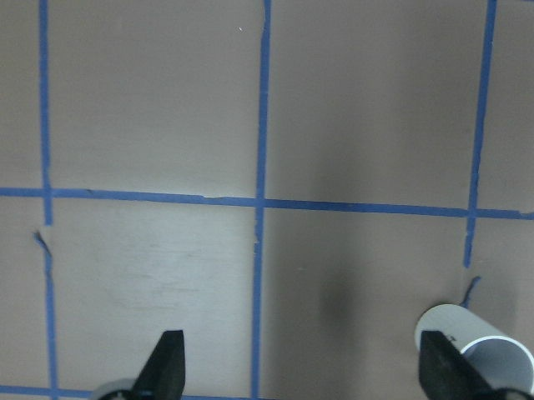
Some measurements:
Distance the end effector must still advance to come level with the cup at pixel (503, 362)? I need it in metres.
0.25 m
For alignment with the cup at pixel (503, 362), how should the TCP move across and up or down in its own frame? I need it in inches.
right 10 in / down 6 in
